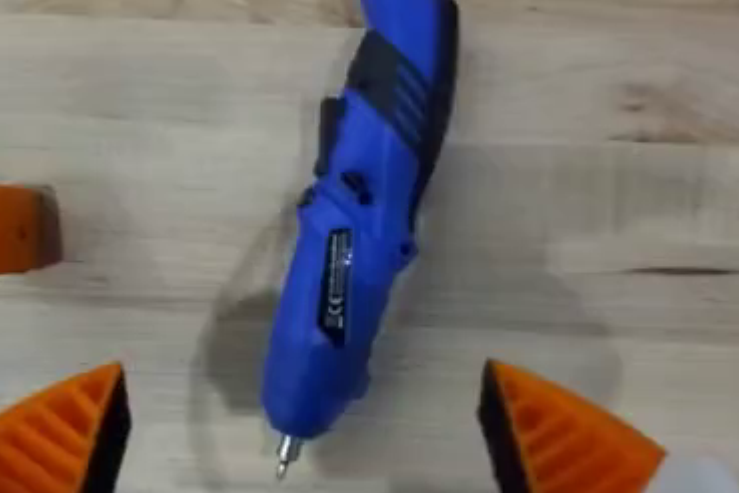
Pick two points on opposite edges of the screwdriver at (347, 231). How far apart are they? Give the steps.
Real size ≈ 5.2 cm
Edge pixels: (297, 219), (414, 248)
Apparent size = √((414 - 297)² + (248 - 219)²) = 121 px
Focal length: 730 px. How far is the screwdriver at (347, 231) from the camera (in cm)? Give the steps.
Depth = focal length · real size / apparent size = 730 · 5.2 / 121 = 31.4 cm
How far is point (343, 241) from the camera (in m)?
0.311
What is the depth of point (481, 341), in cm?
35.5
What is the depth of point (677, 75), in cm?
33.3
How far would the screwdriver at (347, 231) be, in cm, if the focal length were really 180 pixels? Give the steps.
Depth = focal length · real size / apparent size = 180 · 5.2 / 121 = 7.7 cm
